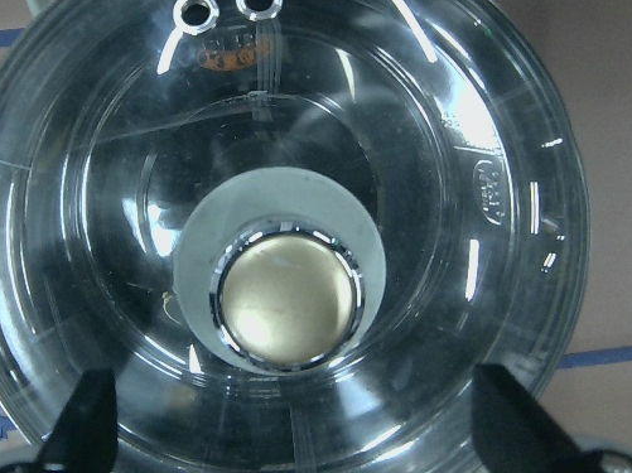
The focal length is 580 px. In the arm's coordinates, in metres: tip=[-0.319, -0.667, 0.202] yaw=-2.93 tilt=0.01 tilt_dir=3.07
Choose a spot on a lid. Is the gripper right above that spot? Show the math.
Lid: pixel (270, 177)
Spot straight below the gripper: (287, 370)
Error right in the picture: about -0.004 m
Error up in the picture: about 0.053 m
Picture right, in the arm's axes = (cos(yaw), sin(yaw)) = (cos(-2.93), sin(-2.93)) = (-0.978, -0.210)
Picture up, in the arm's axes = (-sin(yaw), cos(yaw)) = (0.210, -0.978)
Move = error right * picture right + error up * picture up = -0.004 * (-0.978, -0.210) + 0.053 * (0.210, -0.978) = (0.015, -0.051) m
Target = tip + move = (-0.319, -0.667) + (0.015, -0.051) = (-0.304, -0.718) m
Distance to move = sqrt(0.015^2 + (-0.051)^2) = 0.053 m
Lined up (within 0.02 m)? 0.053 >= 0.02, so no
